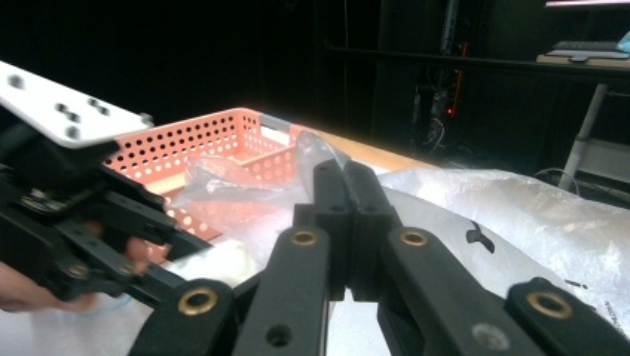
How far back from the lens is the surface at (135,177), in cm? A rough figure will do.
That's 47 cm.
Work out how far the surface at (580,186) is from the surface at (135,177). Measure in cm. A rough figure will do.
About 174 cm, straight-line.
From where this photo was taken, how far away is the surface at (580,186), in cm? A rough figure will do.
Roughly 143 cm from the viewpoint.
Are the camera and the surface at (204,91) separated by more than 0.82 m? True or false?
true
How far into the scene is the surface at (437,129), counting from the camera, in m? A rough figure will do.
I'd estimate 1.90 m.
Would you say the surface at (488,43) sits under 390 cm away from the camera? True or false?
true
